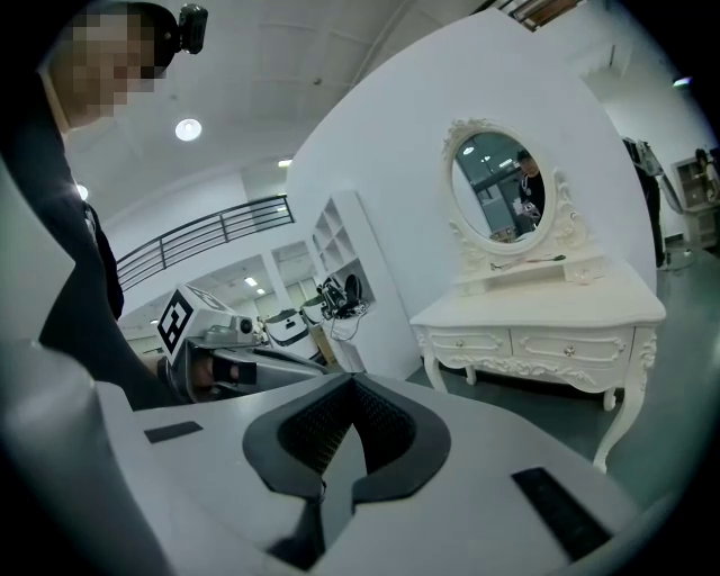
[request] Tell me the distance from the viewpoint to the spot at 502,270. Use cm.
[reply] About 70.0 centimetres
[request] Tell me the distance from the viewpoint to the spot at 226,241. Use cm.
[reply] About 286.8 centimetres
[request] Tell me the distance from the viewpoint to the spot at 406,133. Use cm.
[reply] About 88.2 centimetres
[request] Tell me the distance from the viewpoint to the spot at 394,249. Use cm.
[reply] About 132.7 centimetres
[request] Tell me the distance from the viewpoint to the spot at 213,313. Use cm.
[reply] About 15.1 centimetres
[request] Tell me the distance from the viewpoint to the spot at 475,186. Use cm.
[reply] About 71.4 centimetres
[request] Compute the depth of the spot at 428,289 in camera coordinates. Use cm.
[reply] About 118.5 centimetres
